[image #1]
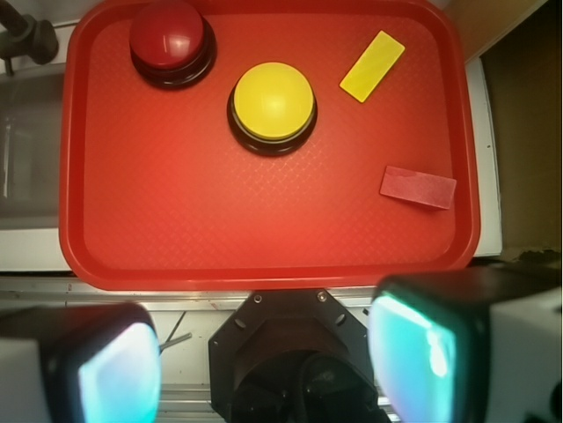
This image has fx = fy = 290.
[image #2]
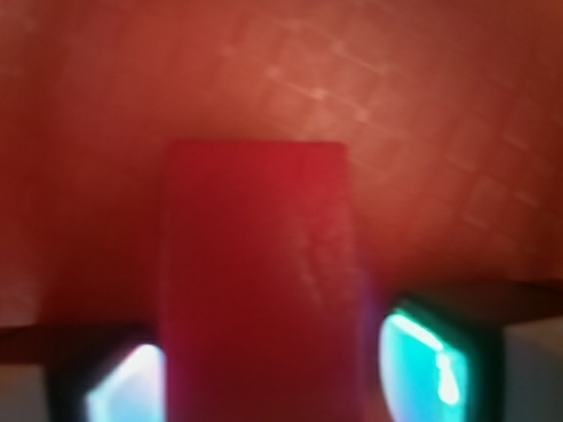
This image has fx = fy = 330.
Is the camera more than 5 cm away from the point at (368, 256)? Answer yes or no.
Yes.
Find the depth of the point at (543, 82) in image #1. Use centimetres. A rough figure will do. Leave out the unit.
24
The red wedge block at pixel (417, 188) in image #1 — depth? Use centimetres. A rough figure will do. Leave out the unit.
28
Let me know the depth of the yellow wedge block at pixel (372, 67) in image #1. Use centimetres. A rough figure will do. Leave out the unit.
29
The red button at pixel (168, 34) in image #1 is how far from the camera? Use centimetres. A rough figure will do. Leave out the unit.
27
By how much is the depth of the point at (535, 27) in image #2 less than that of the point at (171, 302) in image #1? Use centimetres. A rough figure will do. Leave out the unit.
22
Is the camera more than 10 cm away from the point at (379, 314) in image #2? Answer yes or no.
No.
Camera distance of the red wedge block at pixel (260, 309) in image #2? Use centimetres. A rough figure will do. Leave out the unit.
5
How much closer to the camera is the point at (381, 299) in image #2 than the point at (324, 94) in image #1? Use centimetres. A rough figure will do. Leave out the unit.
23
